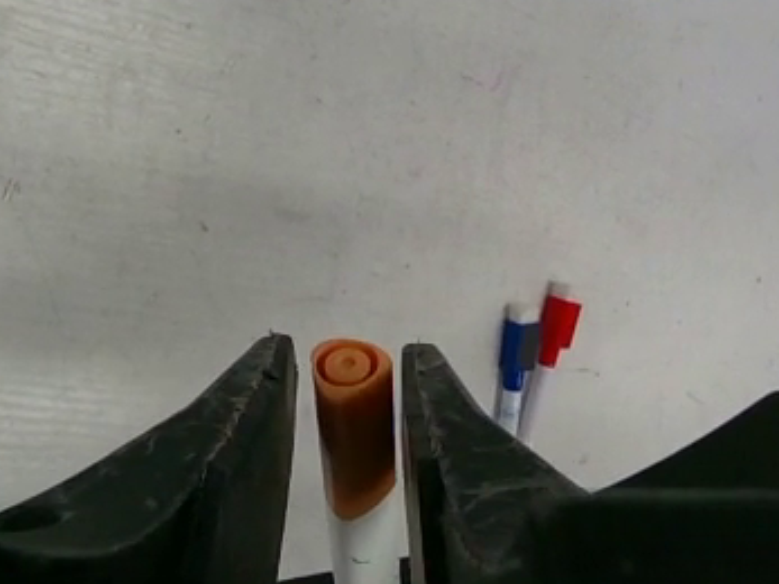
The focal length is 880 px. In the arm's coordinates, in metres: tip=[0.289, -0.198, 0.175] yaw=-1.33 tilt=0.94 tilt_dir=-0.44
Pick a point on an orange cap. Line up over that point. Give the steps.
Orange cap: at (353, 367)
Where the gripper would land: (24, 235)
Error right in the picture: about -0.007 m, ignoring height (the point only appears right of the landing spot because of the viewpoint)
Error up in the picture: about 0.004 m
Picture right, in the arm's axes = (cos(yaw), sin(yaw)) = (cos(-1.33), sin(-1.33)) = (0.238, -0.971)
Picture up, in the arm's axes = (-sin(yaw), cos(yaw)) = (0.971, 0.238)
Move = error right * picture right + error up * picture up = -0.007 * (0.238, -0.971) + 0.004 * (0.971, 0.238) = (0.002, 0.008) m
New position = tip + move = (0.289, -0.198) + (0.002, 0.008) = (0.291, -0.190) m
Distance to move = sqrt(0.002^2 + 0.008^2) = 0.008 m
Already lined up (within 0.02 m)? 0.008 < 0.02, so yes
